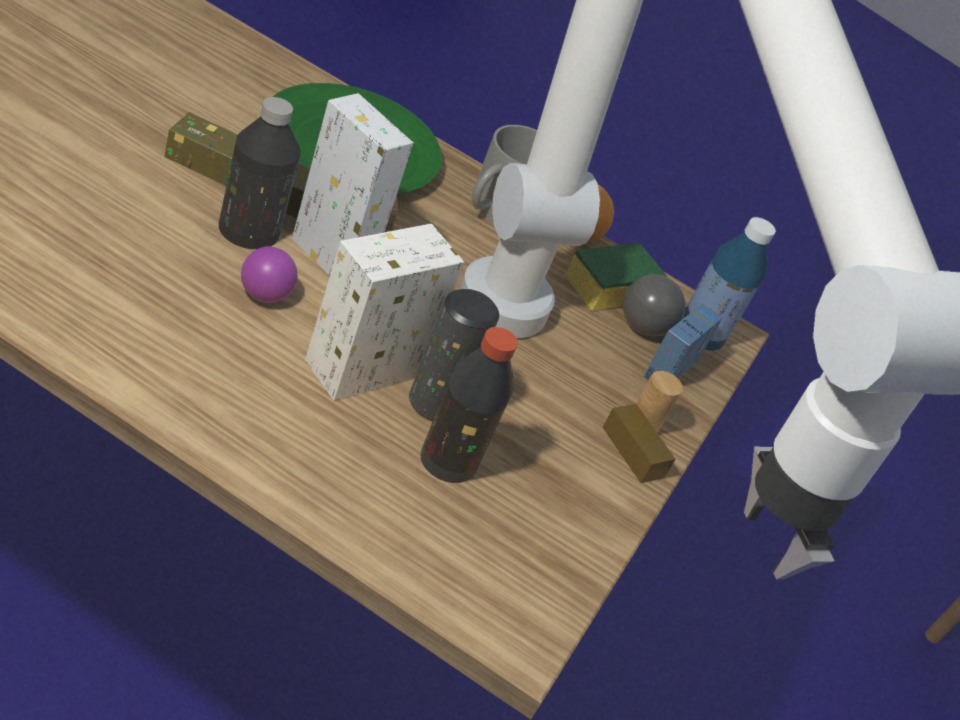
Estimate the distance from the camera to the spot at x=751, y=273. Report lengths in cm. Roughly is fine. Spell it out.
one hundred thirty-seven centimetres
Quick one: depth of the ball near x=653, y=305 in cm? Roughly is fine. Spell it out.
one hundred thirty-seven centimetres
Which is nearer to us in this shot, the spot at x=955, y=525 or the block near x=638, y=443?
the block near x=638, y=443
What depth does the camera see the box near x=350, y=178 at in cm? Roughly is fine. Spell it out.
one hundred twenty-five centimetres
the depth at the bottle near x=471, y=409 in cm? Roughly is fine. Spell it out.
one hundred ten centimetres
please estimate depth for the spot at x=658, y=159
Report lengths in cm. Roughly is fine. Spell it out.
three hundred twenty-six centimetres
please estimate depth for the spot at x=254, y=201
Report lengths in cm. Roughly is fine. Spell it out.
one hundred twenty-eight centimetres
